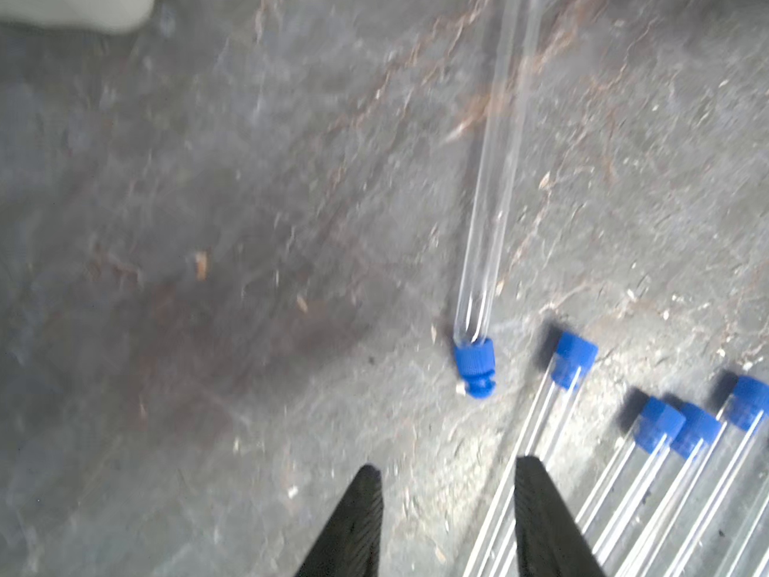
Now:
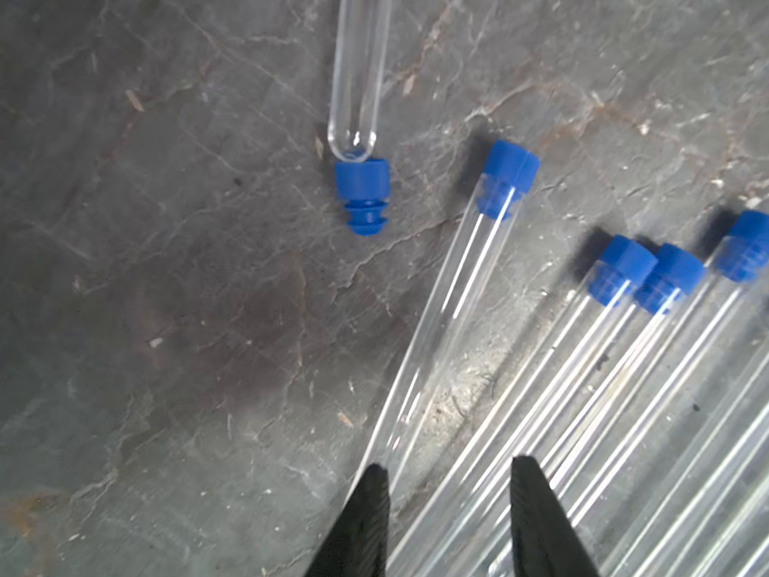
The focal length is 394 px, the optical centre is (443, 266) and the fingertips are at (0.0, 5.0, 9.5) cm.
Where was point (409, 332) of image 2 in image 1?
[496, 478]
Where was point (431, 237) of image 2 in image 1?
[514, 399]
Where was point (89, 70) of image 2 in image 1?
[272, 283]
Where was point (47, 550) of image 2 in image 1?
out of view
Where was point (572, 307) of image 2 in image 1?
[622, 453]
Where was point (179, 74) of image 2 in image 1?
[337, 284]
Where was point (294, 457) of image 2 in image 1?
out of view
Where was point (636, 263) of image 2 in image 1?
[670, 421]
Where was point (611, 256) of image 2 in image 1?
[651, 414]
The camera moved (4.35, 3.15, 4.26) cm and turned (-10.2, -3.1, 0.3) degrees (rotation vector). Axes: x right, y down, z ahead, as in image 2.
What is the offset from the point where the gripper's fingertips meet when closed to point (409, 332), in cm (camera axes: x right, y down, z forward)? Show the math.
Same point in image 1: (496, 478)
Lens distortion: small
With the camera's turn undone = (496, 478) rotated by (10.2, 3.1, -0.3) degrees = (514, 396)
Shift in x = 514 - 409 = 105 px
Pixels from centre = 514 - 443 = 71 px
Depth = (focal length × move right - pixels from centre × move ahead) / shift = (394 × 4.35 - 71 × 4.26) / 105 = (1713.9 - 302.46) / 105 = 1411.44 / 105 = 13.4 cm
Right of the camera ≈ -1.2 cm
Down from the camera ≈ 2.1 cm
Offset = (right, down, depth) - fingertips = (-1.2, 2.1, 13.4) - (0.0, 5.0, 9.5) = (-1.2, -2.9, 3.9) cm
Would closing now pinch that exact spot? no
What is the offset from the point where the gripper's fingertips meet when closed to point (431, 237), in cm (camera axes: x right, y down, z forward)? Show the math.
Same point in image 1: (514, 399)
Lens distortion: small
With the camera's turn undone = (514, 399) rotated by (10.2, 3.1, -0.3) degrees = (533, 325)
Shift in x = 533 - 431 = 102 px
Pixels from centre = 533 - 443 = 90 px
Depth = (focal length × move right - pixels from centre × move ahead) / shift = (394 × 4.35 - 90 × 4.26) / 102 = (1713.9 - 383.4) / 102 = 1330.5 / 102 = 13.0 cm
Right of the camera = (x - centre x) × depth / focal length = (431 - 443) × 13.0 / 394 = -0.4 cm
Down from the camera = (y - centre y) × depth / focal length = (237 - 266) × 13.0 / 394 = -1.0 cm
Offset = (right, down, depth) - fingertips = (-0.4, -1.0, 13.0) - (0.0, 5.0, 9.5) = (-0.4, -6.0, 3.5) cm
Would closing now pinch that exact spot? no
